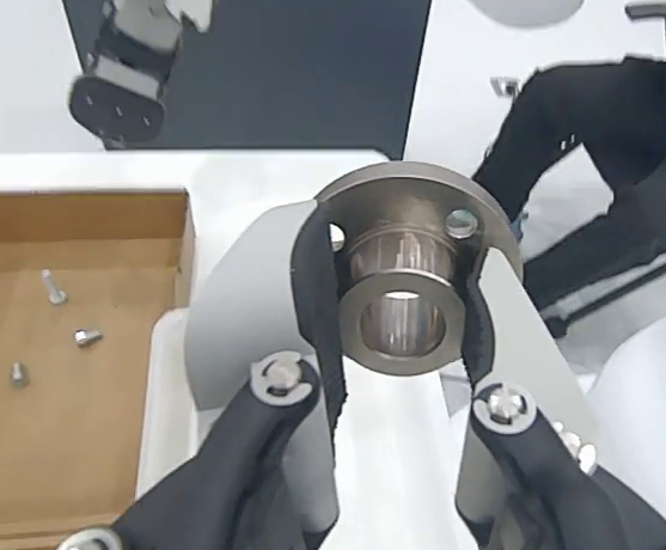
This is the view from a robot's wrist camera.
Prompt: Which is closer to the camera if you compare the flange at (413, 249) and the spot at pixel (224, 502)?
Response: The spot at pixel (224, 502) is closest.

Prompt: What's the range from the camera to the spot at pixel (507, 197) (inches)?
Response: Close to 57.2in.

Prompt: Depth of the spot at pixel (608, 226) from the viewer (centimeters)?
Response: Around 107.3cm.

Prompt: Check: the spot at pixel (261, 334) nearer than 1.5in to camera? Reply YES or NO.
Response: NO

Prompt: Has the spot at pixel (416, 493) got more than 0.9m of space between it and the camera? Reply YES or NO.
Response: NO

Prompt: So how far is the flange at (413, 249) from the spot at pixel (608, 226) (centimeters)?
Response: Estimated: 108.1cm.

